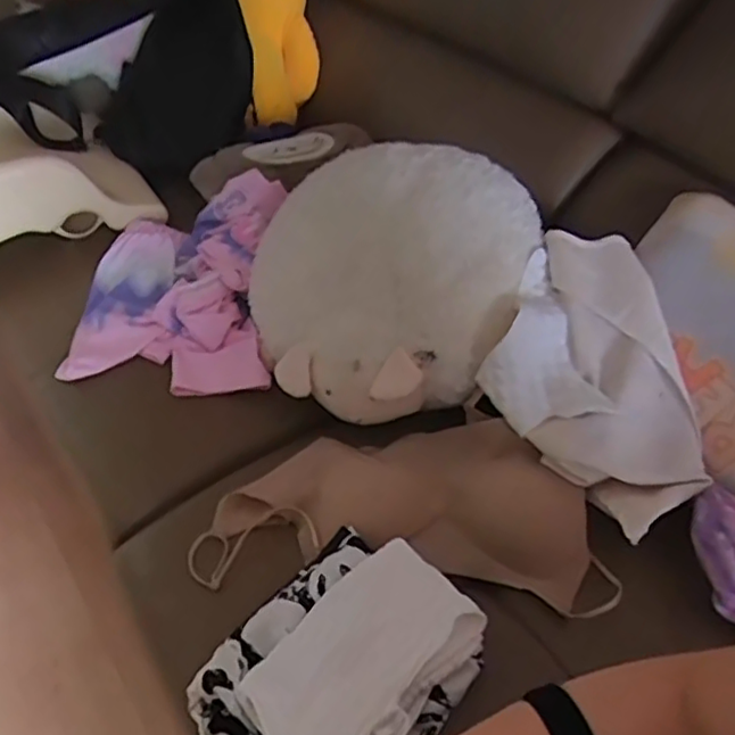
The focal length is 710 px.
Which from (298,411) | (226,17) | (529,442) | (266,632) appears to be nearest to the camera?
(266,632)

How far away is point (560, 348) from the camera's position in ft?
2.35

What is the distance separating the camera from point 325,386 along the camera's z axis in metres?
0.78

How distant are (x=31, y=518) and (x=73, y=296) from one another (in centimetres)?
37.3

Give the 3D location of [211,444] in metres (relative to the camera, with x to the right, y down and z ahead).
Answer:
(-0.178, 0.087, 0.810)

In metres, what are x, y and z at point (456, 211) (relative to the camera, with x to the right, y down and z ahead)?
(0.092, -0.161, 0.732)

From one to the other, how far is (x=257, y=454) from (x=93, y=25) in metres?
0.75

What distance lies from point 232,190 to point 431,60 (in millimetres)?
548

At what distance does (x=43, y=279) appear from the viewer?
44.04 inches

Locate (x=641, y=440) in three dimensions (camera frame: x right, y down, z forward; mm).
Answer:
(253, 68, 658)

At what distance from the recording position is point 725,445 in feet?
2.21

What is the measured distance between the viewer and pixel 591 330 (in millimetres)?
715

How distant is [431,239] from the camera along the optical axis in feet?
2.38

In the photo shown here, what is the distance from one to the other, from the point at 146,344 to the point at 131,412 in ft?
0.30

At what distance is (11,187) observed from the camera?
925mm

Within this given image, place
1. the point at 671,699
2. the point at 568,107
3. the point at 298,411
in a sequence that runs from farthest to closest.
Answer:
the point at 568,107 → the point at 298,411 → the point at 671,699

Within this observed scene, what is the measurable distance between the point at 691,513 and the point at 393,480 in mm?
273

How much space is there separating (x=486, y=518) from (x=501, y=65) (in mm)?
706

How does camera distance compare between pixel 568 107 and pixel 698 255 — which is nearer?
pixel 698 255

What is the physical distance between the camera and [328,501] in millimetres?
703

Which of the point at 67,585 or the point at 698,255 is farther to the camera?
the point at 67,585

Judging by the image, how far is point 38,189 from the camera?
0.95 m

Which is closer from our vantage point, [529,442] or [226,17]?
[529,442]
